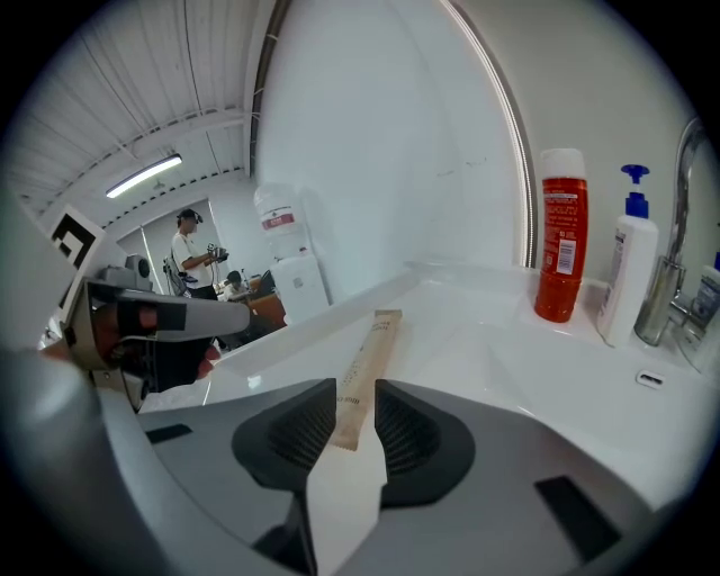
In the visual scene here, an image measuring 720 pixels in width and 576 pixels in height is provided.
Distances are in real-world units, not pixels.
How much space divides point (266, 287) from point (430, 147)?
182.0 cm

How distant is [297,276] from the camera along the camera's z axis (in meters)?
0.98

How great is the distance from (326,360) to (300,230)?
0.93 metres

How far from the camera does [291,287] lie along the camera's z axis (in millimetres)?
983

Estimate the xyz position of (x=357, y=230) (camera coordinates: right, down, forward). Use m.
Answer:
(-0.008, -0.236, 0.621)

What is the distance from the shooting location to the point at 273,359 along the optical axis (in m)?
0.24

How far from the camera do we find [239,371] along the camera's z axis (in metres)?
0.21

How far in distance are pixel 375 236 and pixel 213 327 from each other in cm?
52.4

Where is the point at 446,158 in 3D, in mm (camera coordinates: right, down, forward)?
(177, -275, 273)

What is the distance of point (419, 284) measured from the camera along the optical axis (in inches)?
15.64

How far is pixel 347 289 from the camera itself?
0.88 meters

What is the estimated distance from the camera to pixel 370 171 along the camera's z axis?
45.1 cm

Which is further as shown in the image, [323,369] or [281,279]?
[281,279]

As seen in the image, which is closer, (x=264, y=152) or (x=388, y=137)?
(x=388, y=137)

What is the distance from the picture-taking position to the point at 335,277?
0.93 m

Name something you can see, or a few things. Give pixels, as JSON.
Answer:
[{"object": "packet", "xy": [370, 349]}]

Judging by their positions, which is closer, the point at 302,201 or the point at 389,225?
the point at 389,225

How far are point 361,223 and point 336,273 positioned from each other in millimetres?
382
